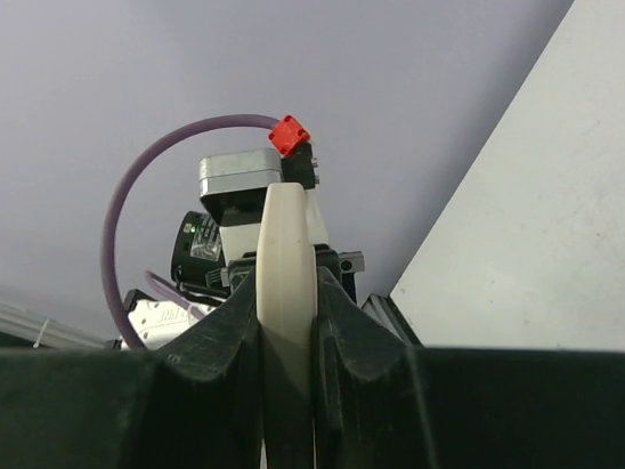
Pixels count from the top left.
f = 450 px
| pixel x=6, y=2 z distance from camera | 59.1 centimeters |
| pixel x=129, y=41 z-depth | 64.1 centimeters |
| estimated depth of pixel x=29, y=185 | 69.3 centimeters |
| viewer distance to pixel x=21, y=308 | 77.2 centimeters |
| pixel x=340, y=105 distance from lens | 74.9 centimeters |
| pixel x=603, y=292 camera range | 48.3 centimeters |
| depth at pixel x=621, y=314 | 45.8 centimeters |
